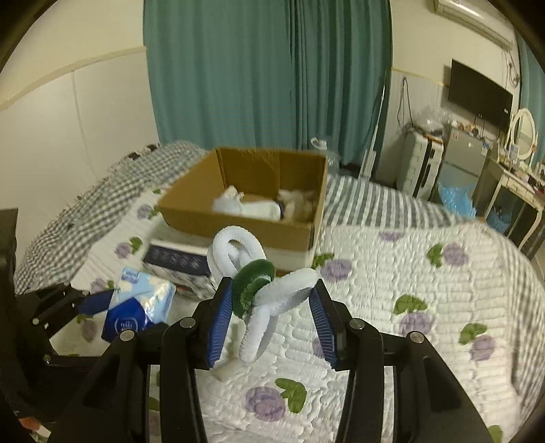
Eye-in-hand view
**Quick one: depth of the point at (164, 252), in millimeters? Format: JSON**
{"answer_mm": 242}

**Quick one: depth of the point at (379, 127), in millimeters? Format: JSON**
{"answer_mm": 1586}

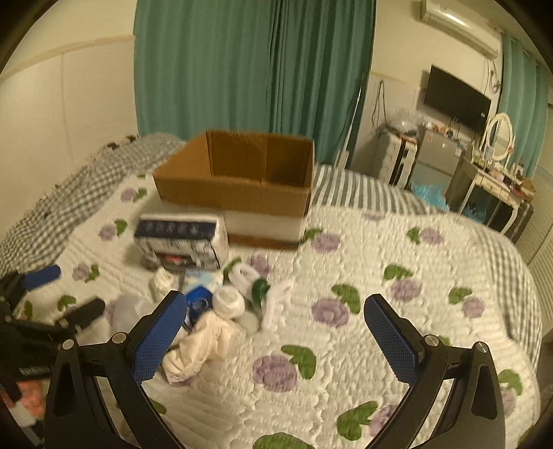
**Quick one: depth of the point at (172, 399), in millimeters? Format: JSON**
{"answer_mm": 153}

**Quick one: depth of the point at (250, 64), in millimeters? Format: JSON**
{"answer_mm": 1278}

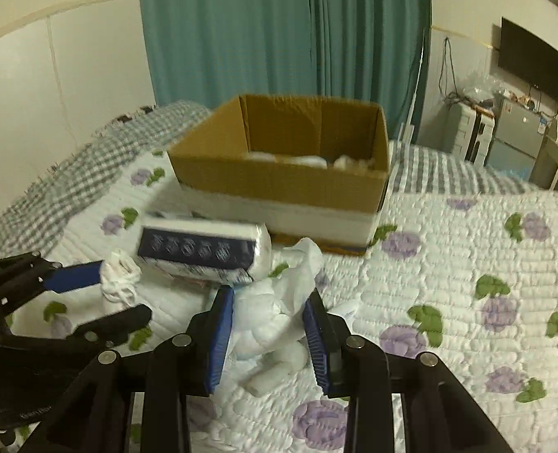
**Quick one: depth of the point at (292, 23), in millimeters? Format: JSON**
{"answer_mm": 1274}

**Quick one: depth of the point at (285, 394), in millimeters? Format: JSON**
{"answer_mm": 168}

